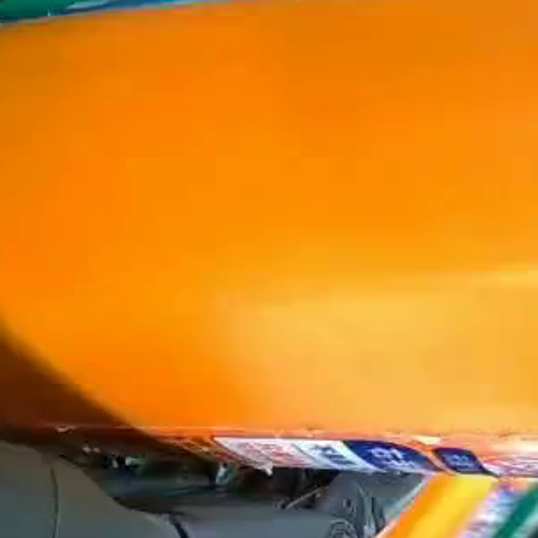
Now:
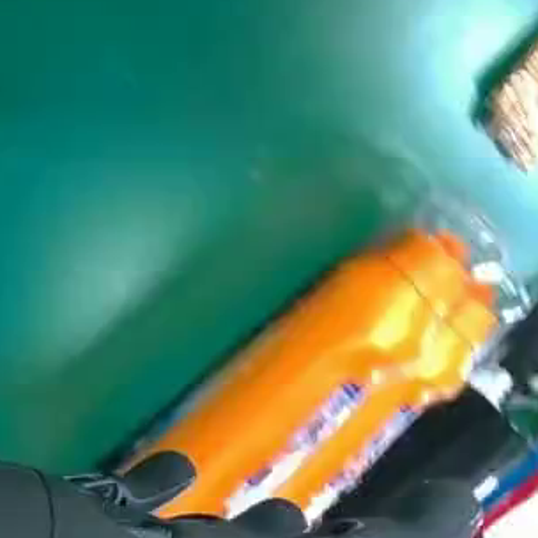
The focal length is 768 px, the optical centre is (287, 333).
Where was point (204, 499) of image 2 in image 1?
out of view
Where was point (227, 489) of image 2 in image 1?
out of view
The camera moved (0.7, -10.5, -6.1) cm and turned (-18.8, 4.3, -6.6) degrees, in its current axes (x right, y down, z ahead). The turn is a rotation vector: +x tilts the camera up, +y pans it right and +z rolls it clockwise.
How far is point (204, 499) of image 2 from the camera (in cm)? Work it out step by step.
Same point in image 1: out of view, so can't triangulate
Depth by eye ≈ 42.7 cm
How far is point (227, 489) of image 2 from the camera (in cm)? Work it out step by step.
Same point in image 1: out of view, so can't triangulate
Depth by eye ≈ 42.9 cm
